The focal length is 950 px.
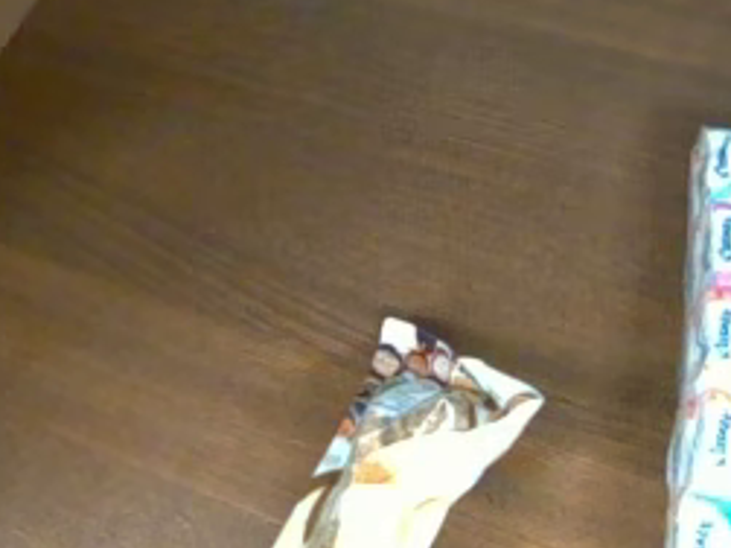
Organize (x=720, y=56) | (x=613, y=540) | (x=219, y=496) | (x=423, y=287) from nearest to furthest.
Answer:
(x=613, y=540)
(x=219, y=496)
(x=423, y=287)
(x=720, y=56)

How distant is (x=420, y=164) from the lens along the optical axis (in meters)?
0.62

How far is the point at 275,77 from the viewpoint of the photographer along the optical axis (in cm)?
67.7

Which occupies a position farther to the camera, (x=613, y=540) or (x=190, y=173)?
(x=190, y=173)

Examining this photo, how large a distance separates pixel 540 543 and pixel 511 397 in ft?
0.30

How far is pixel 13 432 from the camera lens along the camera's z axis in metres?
0.57

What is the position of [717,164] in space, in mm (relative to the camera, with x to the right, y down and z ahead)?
(194, -60, 518)

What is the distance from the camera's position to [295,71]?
2.221 ft

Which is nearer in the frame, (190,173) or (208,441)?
(208,441)

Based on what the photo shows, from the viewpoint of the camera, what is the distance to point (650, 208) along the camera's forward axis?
0.58 meters

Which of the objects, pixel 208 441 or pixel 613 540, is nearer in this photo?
pixel 613 540

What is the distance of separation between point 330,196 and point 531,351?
169 mm

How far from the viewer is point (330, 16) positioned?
696 mm

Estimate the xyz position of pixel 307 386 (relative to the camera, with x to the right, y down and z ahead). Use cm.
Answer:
(-3.4, 6.6, 55.8)

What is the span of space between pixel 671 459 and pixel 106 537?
312mm

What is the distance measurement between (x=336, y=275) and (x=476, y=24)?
21.7cm

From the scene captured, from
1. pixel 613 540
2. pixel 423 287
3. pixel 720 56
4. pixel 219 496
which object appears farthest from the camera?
pixel 720 56

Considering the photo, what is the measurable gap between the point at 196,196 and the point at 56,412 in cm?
16.6

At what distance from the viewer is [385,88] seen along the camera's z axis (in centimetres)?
65.7

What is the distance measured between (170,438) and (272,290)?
110 mm

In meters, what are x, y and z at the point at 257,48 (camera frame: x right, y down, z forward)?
(-0.078, -0.164, 0.693)

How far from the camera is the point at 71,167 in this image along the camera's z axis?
2.182ft

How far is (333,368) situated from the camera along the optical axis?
1.840 ft
